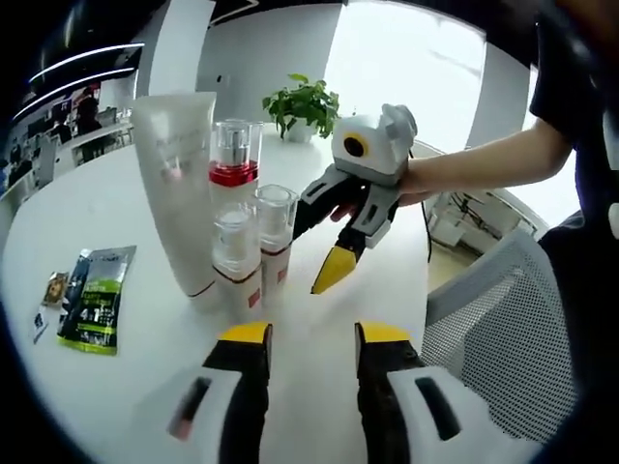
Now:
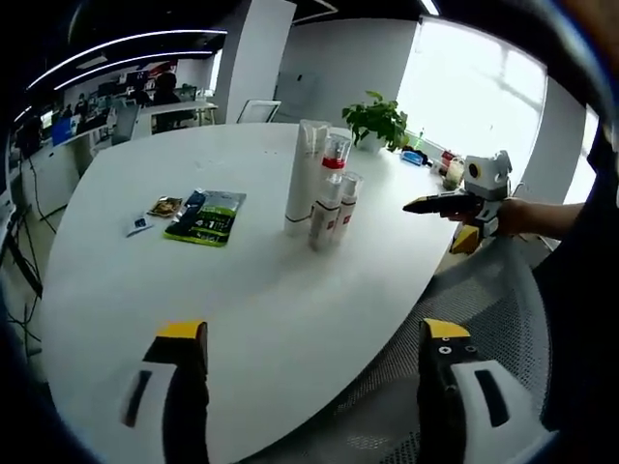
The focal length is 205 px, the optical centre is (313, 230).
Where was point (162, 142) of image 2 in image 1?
[67, 183]
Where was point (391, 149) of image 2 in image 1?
[323, 135]
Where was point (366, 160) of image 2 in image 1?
[296, 153]
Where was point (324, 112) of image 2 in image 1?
[246, 111]
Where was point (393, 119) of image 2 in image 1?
[322, 101]
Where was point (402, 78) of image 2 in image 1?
[327, 62]
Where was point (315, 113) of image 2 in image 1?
[237, 113]
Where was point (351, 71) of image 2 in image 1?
[272, 62]
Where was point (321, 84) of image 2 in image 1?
[242, 82]
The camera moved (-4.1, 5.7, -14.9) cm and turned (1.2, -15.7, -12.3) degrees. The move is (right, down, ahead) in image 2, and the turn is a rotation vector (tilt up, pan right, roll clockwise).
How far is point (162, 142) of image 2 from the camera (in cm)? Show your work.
Same point in image 1: (67, 183)
Lens distortion: too large to triangulate
Depth ≈ 62.4 cm
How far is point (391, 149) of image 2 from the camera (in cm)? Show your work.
Same point in image 1: (323, 135)
Lens distortion: too large to triangulate
Depth ≈ 103.3 cm
